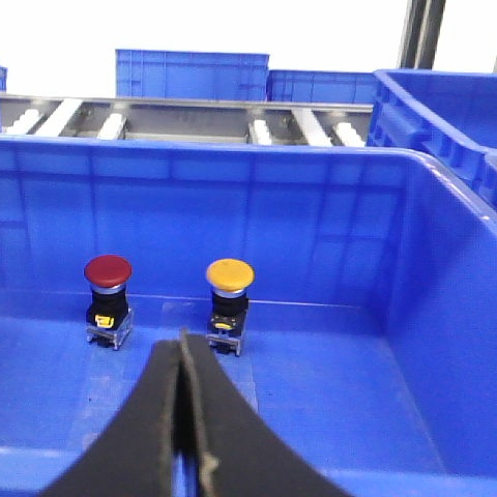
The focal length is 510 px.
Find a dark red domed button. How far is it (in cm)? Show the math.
Location: (108, 271)
Opposite edges: (84, 271), (130, 271)
Span in pixels = 130 - 84 = 46 px
True span ~ 3.7 cm
Distance from the camera = focal length * true span / span in pixels = 510 * 3.7 / 46 = 41.0 cm
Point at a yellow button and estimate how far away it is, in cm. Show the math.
Location: (230, 274)
Opposite edges: (206, 275), (254, 275)
Span in pixels = 254 - 206 = 48 px
True span ~ 3.8 cm
Distance from the camera = focal length * true span / span in pixels = 510 * 3.8 / 48 = 40.4 cm
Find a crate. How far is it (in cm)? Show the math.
Location: (147, 72)
Opposite edges: (116, 72), (266, 78)
Span in pixels = sqrt((266 - 116)**2 + (78 - 72)**2) = 150 px
True span ~ 36.8 cm
Distance from the camera = focal length * true span / span in pixels = 510 * 36.8 / 150 = 125.1 cm
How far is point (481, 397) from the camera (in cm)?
30.9
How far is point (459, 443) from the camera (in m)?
0.329
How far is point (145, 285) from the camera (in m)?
0.482
